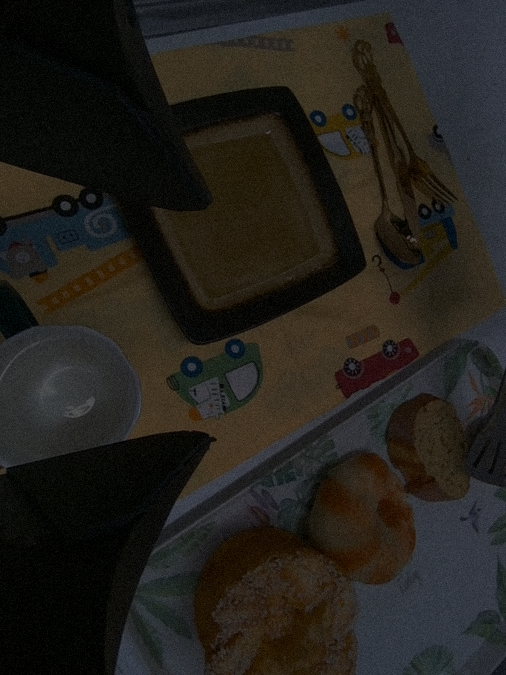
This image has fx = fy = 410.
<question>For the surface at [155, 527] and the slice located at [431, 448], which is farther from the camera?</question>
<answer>The slice located at [431, 448].</answer>
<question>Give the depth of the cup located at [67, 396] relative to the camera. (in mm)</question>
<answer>Roughly 312 mm.</answer>
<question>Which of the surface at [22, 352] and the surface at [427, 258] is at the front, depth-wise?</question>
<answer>The surface at [22, 352].</answer>
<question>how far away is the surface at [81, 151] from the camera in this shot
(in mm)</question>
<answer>Roughly 101 mm.</answer>
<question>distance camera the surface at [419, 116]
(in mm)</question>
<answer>Roughly 471 mm.</answer>
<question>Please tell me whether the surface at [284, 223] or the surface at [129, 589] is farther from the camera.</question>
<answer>The surface at [284, 223].</answer>
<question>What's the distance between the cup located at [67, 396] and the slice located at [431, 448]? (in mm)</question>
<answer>Roughly 336 mm.</answer>
